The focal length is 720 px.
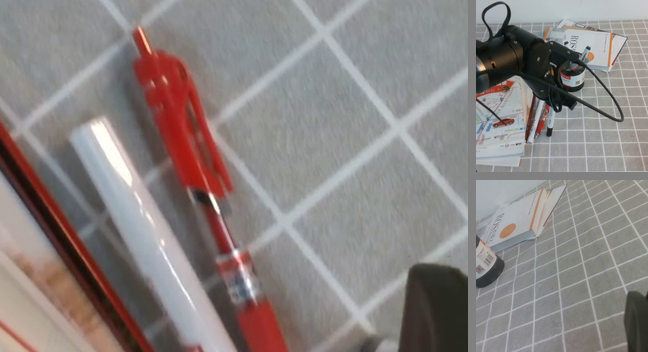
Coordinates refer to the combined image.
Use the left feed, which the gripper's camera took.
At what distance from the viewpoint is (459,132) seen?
0.764ft

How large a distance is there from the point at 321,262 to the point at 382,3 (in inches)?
3.35

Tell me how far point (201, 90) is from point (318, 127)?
0.131 ft

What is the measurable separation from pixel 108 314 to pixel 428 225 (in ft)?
0.35

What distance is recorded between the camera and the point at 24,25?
0.23m

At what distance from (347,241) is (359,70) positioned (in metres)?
0.06

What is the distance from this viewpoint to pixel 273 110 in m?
0.23

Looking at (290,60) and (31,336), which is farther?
(290,60)

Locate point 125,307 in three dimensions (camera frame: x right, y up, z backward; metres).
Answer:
(-0.036, -0.043, -0.239)

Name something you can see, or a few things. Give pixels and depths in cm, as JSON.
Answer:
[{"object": "pencil", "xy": [36, 191], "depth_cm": 23.2}, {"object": "white pen", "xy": [154, 234], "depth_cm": 22.5}]

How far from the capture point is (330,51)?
0.762ft

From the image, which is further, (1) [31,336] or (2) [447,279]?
(1) [31,336]

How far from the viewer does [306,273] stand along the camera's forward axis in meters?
0.24

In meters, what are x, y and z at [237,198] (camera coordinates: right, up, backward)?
(0.001, -0.007, -0.235)

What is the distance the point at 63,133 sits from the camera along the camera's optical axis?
0.24 metres

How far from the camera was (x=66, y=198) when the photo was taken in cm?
23.7

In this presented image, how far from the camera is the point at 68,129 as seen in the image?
0.24m

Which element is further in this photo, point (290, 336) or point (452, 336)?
point (290, 336)
